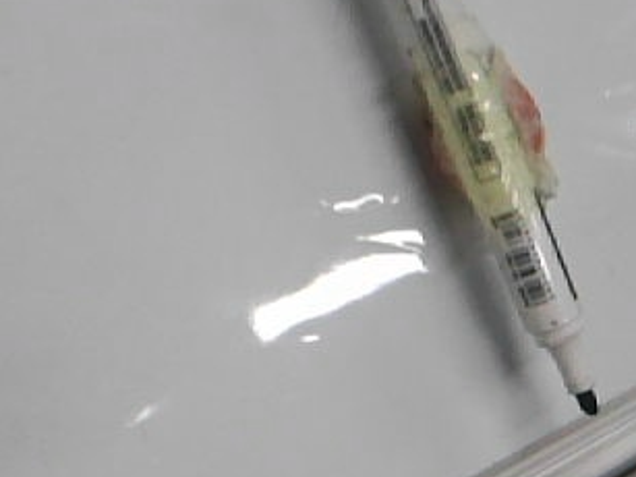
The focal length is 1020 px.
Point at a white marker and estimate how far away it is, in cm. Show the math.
Position in the image: (463, 75)
Opposite edges: (453, 167), (522, 140)
Span in pixels = sqrt((522 - 453)^2 + (167 - 140)^2) = 74 px
True span: about 1.7 cm
Depth = focal length * true span / span in pixels = 1020 * 1.7 / 74 = 23.4 cm
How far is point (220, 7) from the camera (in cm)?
22.1
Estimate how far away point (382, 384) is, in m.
0.250
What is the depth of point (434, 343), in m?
0.255
